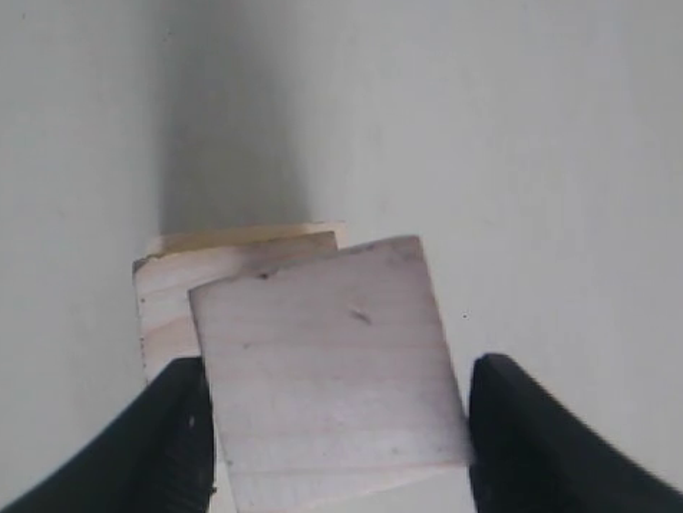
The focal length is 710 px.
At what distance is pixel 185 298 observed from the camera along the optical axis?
0.169 m

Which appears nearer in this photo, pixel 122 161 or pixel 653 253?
pixel 122 161

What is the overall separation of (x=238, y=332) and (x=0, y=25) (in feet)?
1.044

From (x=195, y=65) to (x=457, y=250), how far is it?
0.565 feet

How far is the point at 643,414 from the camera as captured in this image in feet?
1.266

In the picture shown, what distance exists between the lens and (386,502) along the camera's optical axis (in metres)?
0.356

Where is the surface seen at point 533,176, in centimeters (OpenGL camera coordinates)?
(10.7, 4.5, -39.7)

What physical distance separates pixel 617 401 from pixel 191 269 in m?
0.291

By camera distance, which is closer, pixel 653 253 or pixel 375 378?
pixel 375 378

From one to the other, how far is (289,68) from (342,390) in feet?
0.960

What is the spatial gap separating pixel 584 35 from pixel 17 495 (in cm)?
38.7

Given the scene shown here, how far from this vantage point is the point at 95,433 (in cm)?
34.1

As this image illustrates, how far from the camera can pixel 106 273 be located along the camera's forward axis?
1.155 feet

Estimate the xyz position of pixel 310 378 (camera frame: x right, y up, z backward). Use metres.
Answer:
(-0.005, -0.020, -0.120)

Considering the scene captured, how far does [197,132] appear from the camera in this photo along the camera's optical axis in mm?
369

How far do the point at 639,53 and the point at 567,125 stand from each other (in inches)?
2.69

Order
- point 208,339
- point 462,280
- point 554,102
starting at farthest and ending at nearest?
point 554,102 → point 462,280 → point 208,339

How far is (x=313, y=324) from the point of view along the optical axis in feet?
0.394

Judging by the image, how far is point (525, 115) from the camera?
402 millimetres

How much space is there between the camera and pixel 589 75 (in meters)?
0.413

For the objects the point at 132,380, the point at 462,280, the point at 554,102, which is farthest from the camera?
the point at 554,102

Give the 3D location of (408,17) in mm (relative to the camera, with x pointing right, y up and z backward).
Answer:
(38, 136, -398)
